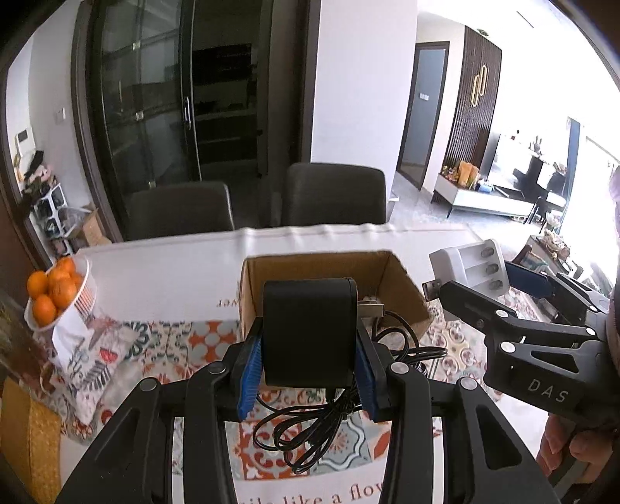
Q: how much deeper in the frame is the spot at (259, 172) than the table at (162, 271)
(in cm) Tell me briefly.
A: Estimated 109.5 cm.
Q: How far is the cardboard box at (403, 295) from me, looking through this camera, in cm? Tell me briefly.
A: 34.0 cm, roughly.
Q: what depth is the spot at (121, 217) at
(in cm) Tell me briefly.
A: 143.8 cm or so.
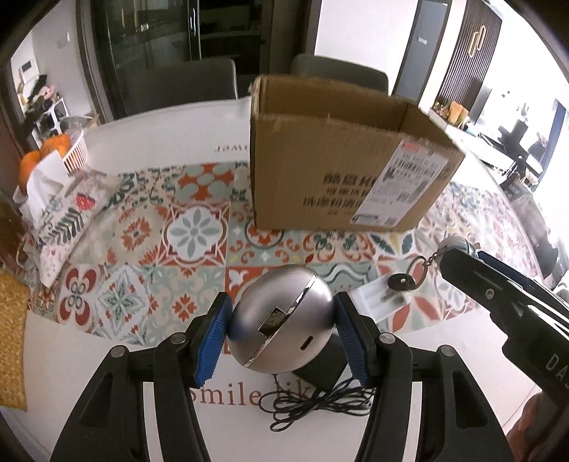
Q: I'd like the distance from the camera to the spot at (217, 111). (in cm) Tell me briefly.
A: Close to 45.6 cm.
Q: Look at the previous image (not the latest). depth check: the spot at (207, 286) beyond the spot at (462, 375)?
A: Yes
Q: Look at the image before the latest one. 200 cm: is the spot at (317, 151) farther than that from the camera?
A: No
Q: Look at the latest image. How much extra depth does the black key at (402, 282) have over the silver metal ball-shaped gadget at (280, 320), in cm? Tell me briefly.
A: Looks like 14.1 cm.
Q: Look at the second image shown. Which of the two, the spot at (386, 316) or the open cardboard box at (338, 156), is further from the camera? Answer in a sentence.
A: The spot at (386, 316) is the farther one.
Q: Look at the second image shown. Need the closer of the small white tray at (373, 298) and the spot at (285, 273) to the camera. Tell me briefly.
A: Looks like the spot at (285, 273).
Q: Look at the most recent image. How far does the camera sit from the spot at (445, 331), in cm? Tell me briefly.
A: About 21.7 cm from the camera.
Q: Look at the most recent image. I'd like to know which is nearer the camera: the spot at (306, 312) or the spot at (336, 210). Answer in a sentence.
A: The spot at (306, 312) is the nearer one.
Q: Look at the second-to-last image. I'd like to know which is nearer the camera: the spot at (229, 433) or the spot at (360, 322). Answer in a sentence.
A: The spot at (360, 322) is closest.
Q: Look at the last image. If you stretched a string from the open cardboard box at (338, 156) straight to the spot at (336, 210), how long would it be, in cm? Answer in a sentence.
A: I get 7.6 cm.
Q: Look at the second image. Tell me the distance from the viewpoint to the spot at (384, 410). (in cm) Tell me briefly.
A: Looks like 4.2 cm.
